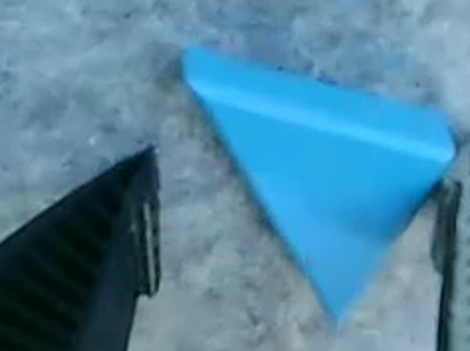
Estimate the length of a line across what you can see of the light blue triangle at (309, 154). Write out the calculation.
Actual size: about 2.1 cm
Opposite edges: (255, 189), (395, 100)
Apparent size = sqrt((395 - 255)^2 + (189 - 100)^2) = 166 px
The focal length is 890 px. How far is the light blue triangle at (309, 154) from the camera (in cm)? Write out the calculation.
Distance from the camera = focal length * actual size / apparent size = 890 * 2.1 / 166 = 11.3 cm
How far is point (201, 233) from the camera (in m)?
0.124
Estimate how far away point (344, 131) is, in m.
0.107
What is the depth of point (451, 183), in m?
0.112
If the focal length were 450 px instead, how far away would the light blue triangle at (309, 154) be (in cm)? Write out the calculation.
Distance from the camera = focal length * actual size / apparent size = 450 * 2.1 / 166 = 5.7 cm
